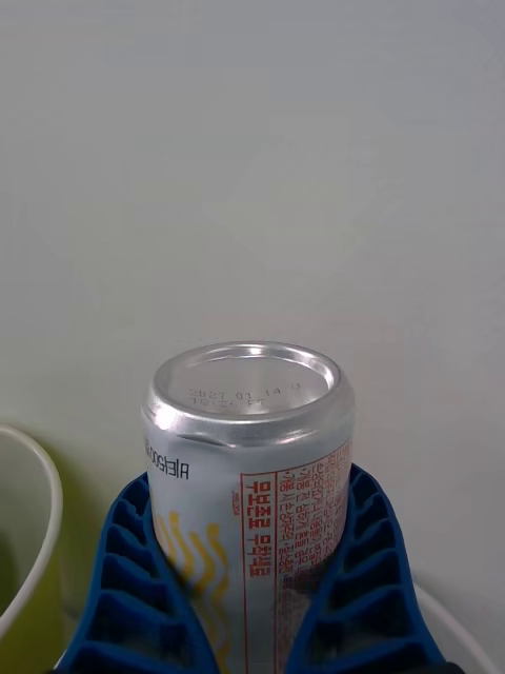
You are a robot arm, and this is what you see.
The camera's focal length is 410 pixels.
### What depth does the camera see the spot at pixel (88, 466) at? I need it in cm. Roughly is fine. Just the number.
26

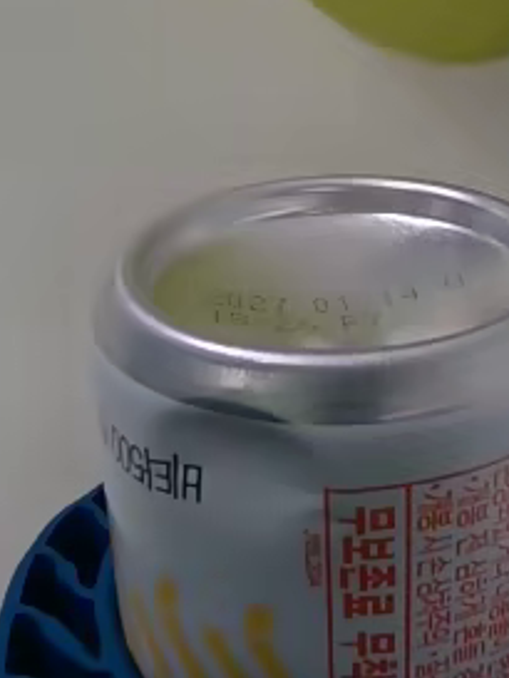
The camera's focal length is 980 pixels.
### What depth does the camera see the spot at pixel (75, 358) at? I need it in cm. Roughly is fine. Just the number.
28

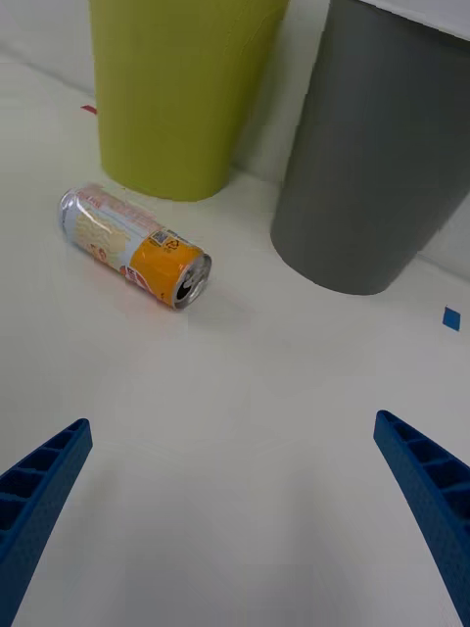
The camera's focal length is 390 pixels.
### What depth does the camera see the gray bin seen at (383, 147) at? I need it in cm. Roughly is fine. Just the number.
30

